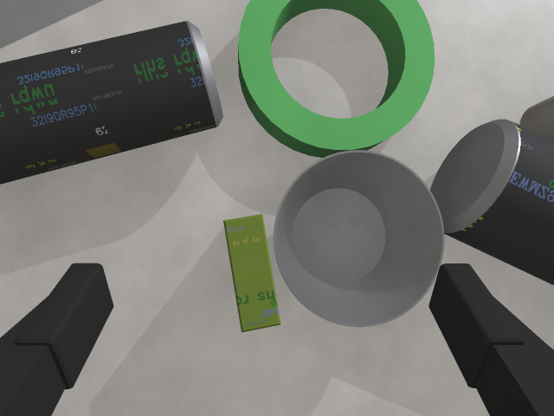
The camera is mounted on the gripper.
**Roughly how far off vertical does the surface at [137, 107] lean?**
Roughly 54°.

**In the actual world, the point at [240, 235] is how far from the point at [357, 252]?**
Roughly 3.5 inches.

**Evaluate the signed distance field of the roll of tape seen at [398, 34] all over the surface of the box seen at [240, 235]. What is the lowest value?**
Roughly 1.8 inches.

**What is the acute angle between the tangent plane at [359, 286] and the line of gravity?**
Roughly 25°.

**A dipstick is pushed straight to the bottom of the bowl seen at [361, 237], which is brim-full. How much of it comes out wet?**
Roughly 1.5 inches.

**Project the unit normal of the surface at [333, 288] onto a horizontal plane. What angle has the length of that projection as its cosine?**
Roughly 26°.

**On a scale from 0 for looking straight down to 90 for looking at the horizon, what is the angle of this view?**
Roughly 7°.

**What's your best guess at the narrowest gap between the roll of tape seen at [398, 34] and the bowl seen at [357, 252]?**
Roughly 0.4 inches.

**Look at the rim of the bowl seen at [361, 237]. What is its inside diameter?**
Roughly 3.3 inches.

